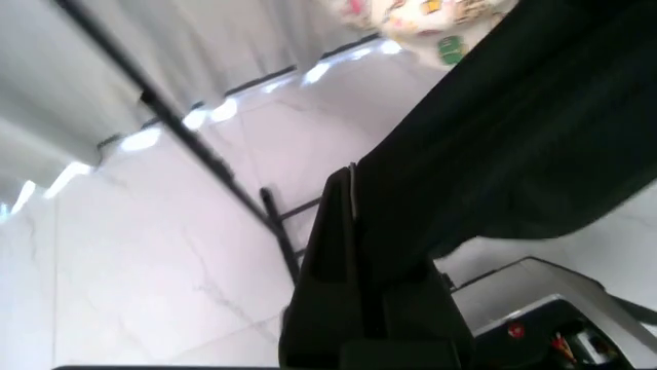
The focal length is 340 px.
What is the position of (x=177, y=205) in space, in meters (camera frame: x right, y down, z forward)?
(-0.552, 0.064, 1.220)

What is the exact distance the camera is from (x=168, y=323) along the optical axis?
1051 millimetres

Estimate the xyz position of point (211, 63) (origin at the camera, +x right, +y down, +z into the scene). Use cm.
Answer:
(-43.4, -47.0, 124.9)

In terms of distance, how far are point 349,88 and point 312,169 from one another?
0.379 m

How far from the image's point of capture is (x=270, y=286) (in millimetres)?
1061

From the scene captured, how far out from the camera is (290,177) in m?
1.214

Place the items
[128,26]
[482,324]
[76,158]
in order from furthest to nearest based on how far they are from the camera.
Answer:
[76,158] > [128,26] > [482,324]

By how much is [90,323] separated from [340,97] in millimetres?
1182

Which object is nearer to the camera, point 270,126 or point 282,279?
point 282,279

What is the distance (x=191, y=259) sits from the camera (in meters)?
1.130

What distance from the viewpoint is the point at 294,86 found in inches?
54.19

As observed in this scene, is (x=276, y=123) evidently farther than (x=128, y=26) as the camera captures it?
Yes

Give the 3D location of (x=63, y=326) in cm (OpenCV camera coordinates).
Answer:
(-87.2, 45.8, 108.7)

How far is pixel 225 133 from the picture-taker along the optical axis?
4.362 ft

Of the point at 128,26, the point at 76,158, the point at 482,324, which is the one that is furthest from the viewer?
the point at 76,158

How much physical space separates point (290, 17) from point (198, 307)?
40.71 inches

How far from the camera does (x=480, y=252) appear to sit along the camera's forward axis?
3.362ft

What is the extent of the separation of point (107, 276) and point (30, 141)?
1.769ft

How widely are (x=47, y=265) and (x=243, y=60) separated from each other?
1.037 meters

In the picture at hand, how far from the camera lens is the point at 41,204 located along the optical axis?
50.83 inches

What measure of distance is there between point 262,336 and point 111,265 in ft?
1.988

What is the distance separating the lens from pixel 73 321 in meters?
1.089

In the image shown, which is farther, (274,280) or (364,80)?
(364,80)
